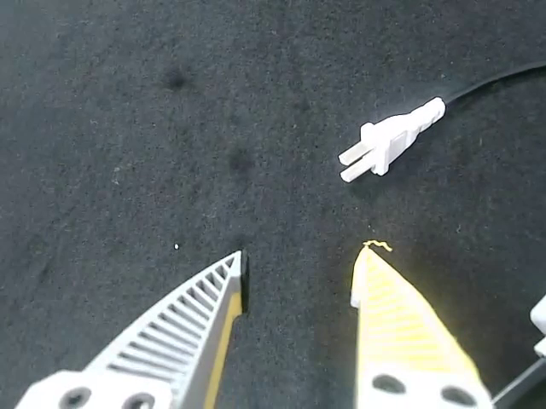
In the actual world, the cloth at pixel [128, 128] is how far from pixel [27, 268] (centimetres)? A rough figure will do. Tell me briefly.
approx 9 cm
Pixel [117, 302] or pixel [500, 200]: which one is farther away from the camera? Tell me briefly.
Pixel [117, 302] is further away.
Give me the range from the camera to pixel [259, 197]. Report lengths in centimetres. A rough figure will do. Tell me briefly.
Close to 18 cm.
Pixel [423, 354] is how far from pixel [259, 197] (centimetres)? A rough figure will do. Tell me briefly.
Roughly 11 cm.
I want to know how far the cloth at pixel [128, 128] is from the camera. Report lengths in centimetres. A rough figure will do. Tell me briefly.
Estimated at 21 cm.
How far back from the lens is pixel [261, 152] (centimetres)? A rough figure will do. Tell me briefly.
Its depth is about 19 cm.
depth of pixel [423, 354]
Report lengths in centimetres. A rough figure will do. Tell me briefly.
I'd estimate 8 cm.
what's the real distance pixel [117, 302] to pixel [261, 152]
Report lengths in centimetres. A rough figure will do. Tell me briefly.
roughly 10 cm
